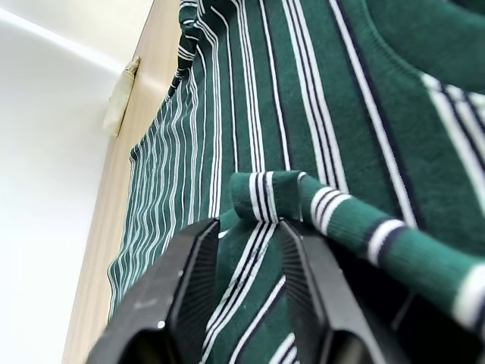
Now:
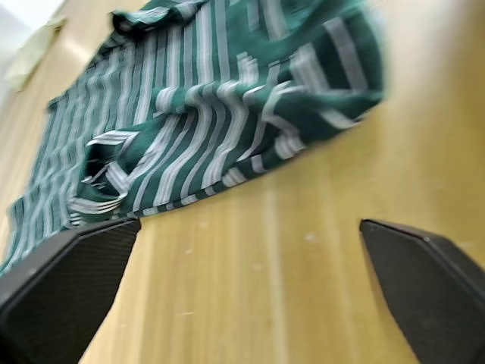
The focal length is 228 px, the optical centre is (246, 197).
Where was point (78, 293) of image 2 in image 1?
on the gripper
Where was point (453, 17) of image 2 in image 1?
out of view
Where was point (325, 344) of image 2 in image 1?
out of view
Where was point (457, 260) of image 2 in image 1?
on the gripper
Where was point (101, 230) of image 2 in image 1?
on the gripper
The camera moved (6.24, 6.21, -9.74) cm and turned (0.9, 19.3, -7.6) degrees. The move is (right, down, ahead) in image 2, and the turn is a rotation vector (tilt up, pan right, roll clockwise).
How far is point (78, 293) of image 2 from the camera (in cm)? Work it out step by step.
Same point in image 1: it moves with the camera, so can't triangulate
Estimated depth ≈ 6.2 cm
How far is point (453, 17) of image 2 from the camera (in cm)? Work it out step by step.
Same point in image 1: out of view, so can't triangulate
Estimated depth ≈ 11.1 cm
